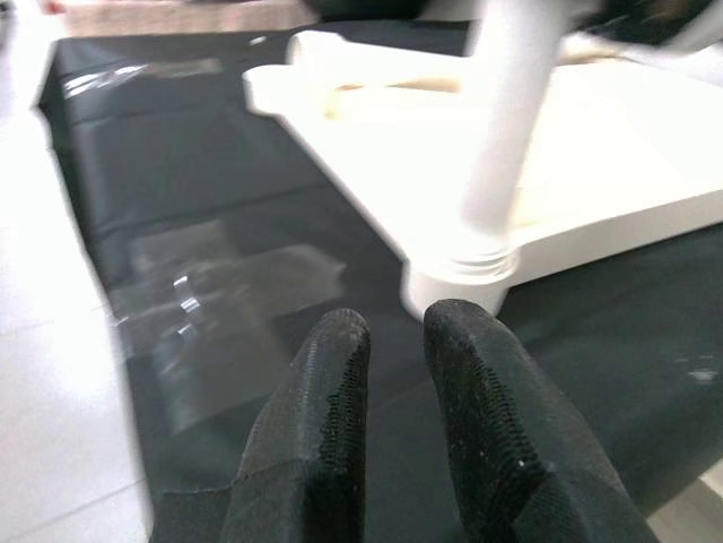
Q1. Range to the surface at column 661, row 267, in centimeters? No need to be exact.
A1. about 29 cm

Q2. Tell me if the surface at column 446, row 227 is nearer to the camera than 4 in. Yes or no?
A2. no

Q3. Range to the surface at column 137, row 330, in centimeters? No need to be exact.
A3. about 22 cm

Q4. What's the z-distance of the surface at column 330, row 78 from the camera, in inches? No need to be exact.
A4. about 16 in

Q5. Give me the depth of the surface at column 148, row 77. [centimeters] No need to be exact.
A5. about 51 cm

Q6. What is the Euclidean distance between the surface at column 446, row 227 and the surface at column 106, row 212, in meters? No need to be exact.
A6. about 0.22 m

